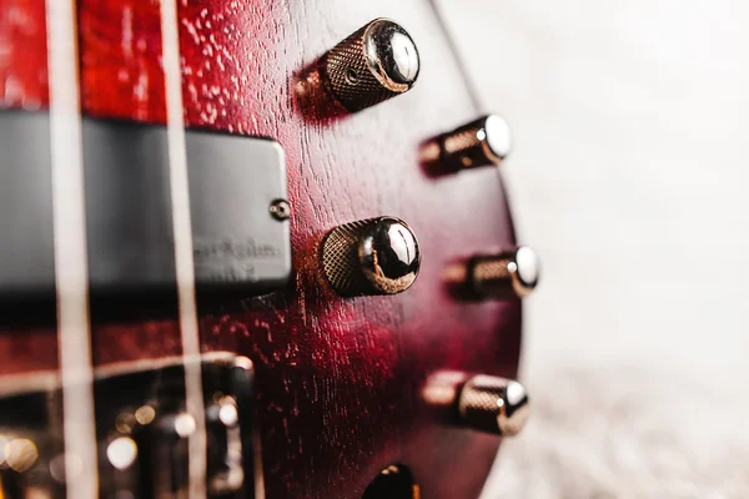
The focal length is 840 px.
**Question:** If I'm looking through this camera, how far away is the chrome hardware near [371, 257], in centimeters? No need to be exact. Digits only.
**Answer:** 19

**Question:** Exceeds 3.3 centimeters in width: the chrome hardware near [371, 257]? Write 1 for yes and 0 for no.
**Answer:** 0

